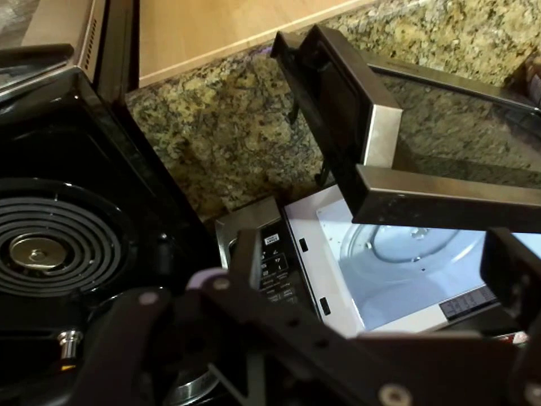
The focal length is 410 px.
If I'm looking through this camera, how far away is pixel (23,93)?
44.1 cm
How distant is pixel (191,100) from pixel (310,147)?
18.5 cm
Is pixel (171,300) or is pixel (310,147) the farther one from the camera?
Pixel (310,147)
